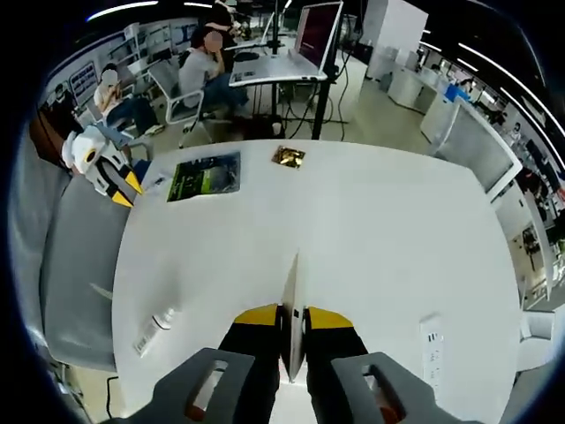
<question>What distance separates the point at (230,294) from the camera? Measure in meters. Digits only.</question>
<answer>0.248</answer>
<question>Estimate the depth separation of the point at (355,91) relative to the point at (192,215). Measure in meters. Digits only.</question>
<answer>1.158</answer>
<question>Range to the point at (226,167)? Measure in meters. Digits only.</question>
<answer>0.362</answer>
<question>How far is the point at (159,168) from me, looking through this camera? Measure in meters. Digits only.</question>
<answer>0.356</answer>
